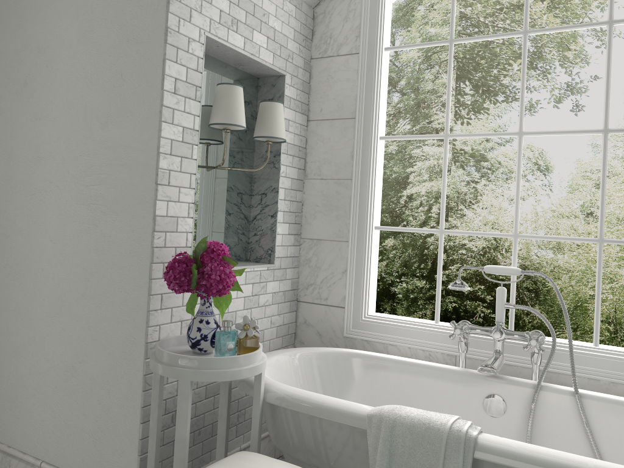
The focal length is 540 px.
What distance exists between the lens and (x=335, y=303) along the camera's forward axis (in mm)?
3185

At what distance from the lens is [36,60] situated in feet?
8.98

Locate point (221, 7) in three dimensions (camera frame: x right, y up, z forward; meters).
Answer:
(-0.43, 0.98, 2.59)

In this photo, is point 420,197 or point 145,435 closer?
point 145,435

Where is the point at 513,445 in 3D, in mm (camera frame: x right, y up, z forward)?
(624, -724, 1672)

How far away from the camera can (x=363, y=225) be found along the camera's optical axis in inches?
123

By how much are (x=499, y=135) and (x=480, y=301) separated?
17.7ft

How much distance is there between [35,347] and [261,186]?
4.67 feet

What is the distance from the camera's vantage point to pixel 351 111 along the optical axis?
126 inches

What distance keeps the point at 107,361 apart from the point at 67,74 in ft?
4.50

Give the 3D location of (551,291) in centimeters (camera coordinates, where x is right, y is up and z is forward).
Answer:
(322, -108, 728)

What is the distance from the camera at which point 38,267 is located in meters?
2.65

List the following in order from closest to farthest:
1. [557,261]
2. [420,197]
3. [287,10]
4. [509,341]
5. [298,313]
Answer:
[509,341] → [287,10] → [298,313] → [557,261] → [420,197]

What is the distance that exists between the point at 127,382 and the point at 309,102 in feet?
6.26

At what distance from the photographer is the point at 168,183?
2342mm

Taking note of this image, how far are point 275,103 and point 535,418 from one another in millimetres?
1956

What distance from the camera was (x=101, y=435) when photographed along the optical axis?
237 cm

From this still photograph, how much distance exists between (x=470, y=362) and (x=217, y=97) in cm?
184

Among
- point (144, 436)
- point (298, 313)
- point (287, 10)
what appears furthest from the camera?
point (298, 313)

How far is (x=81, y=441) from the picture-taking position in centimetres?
244

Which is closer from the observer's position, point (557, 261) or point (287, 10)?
point (287, 10)

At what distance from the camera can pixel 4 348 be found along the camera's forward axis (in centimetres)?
275

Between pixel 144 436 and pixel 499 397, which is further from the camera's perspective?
pixel 499 397
